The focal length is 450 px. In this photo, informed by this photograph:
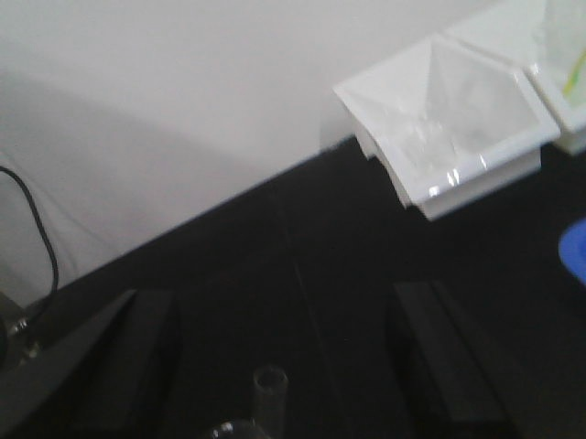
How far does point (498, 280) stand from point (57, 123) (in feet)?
1.93

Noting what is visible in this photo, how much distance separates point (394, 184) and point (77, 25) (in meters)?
0.45

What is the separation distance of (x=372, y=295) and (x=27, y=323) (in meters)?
0.49

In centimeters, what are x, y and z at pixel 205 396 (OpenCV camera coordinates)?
(-8.0, 19.9, 46.5)

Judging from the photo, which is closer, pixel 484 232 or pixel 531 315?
pixel 531 315

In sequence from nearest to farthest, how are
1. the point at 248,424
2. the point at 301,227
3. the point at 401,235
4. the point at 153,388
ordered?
the point at 153,388 → the point at 248,424 → the point at 401,235 → the point at 301,227

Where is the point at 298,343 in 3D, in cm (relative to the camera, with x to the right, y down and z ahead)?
(1.6, 14.5, 46.2)

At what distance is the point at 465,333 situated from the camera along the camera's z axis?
93mm

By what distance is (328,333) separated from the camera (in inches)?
17.90

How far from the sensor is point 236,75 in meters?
0.65

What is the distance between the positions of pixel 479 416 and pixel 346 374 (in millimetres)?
361

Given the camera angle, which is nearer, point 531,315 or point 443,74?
point 531,315

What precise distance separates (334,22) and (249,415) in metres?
0.51

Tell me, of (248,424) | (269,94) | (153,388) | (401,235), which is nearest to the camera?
(153,388)

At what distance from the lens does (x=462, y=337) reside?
9.2 centimetres

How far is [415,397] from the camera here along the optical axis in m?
0.09

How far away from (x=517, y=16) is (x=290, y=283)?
45.5 centimetres

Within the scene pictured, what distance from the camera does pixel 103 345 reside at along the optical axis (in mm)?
89

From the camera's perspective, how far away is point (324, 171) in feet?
2.24

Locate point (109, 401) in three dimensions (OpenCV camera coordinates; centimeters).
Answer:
(-2.9, 3.4, 7.7)

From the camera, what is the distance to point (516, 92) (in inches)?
17.83

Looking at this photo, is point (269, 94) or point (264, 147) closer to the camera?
point (269, 94)

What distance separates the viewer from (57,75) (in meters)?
0.61
